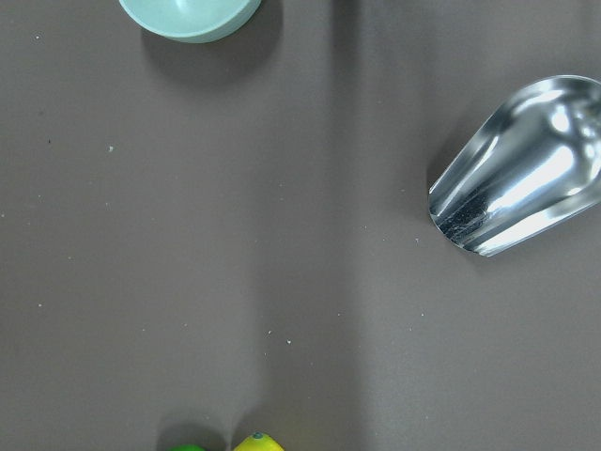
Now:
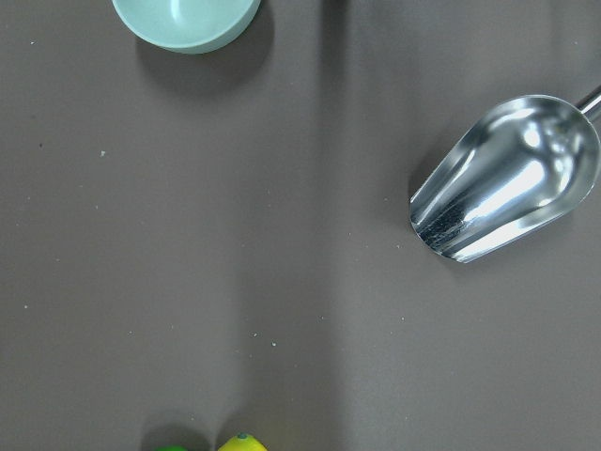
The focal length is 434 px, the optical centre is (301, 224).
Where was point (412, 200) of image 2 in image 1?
[431, 191]
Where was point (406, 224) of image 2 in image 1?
[424, 216]
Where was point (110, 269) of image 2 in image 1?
[121, 266]
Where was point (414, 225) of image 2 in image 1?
[434, 216]
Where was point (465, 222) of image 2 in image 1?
[488, 213]
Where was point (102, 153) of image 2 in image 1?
[111, 148]
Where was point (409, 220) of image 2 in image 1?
[428, 212]
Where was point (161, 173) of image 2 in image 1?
[171, 168]
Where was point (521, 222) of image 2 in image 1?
[549, 212]
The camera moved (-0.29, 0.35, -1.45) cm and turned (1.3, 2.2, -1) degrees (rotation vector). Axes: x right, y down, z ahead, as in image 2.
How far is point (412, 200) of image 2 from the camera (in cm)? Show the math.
In image 1: (431, 191)
Lens distortion: small
Without the rotation = (431, 191) rotated by (-1.3, -2.2, 1) degrees = (413, 203)
Shift in y = 203 - 200 = 3 px, too small to triangulate
Depth by eye ≈ 36.8 cm
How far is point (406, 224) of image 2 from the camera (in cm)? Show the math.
In image 1: (424, 216)
Lens distortion: small
Without the rotation = (424, 216) rotated by (-1.3, -2.2, 1) degrees = (406, 228)
Shift in y = 228 - 224 = 4 px, too small to triangulate
Depth by eye ≈ 38.1 cm
